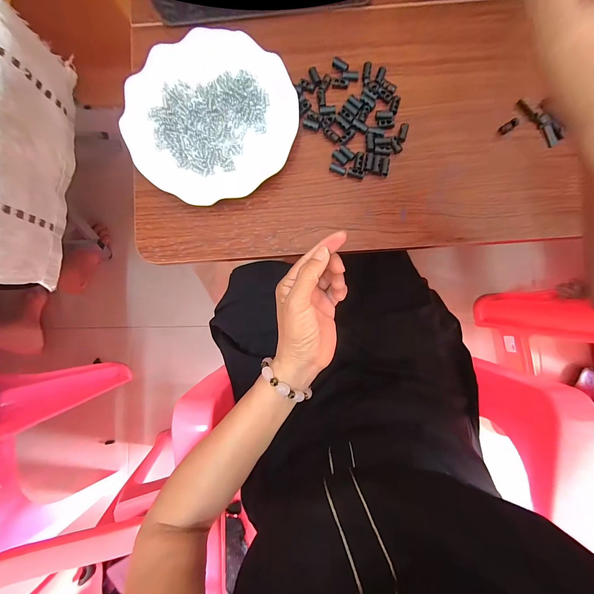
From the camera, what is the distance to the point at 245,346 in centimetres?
41.7

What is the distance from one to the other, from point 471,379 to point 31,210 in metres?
0.72

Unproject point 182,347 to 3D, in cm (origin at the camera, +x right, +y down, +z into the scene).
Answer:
(-33.9, 15.0, 84.0)

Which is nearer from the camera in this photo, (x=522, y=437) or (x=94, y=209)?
(x=522, y=437)

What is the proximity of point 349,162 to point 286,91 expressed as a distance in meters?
0.10

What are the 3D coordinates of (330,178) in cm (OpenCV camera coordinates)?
(3.8, -13.5, 32.3)

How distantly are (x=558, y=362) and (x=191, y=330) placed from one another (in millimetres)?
1049

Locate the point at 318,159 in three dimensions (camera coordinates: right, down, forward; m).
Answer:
(0.024, -0.157, 0.323)

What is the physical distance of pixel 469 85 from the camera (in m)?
0.32

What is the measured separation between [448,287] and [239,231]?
70.0 cm

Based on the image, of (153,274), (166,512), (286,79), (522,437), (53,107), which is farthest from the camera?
(153,274)

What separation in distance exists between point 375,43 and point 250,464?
1.635 feet

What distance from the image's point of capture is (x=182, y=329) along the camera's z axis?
2.715ft

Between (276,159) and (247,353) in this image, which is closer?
(276,159)

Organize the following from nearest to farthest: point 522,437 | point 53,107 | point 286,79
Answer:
point 286,79 < point 522,437 < point 53,107

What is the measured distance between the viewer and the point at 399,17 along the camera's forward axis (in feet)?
1.08

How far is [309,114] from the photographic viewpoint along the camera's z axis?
32.2cm

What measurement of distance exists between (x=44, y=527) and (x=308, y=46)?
973 mm

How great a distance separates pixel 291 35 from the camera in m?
0.34

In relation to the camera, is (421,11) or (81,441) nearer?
(421,11)

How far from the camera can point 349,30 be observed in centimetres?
33.9

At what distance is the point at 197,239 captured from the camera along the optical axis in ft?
1.05

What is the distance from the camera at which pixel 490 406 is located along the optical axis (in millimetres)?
435
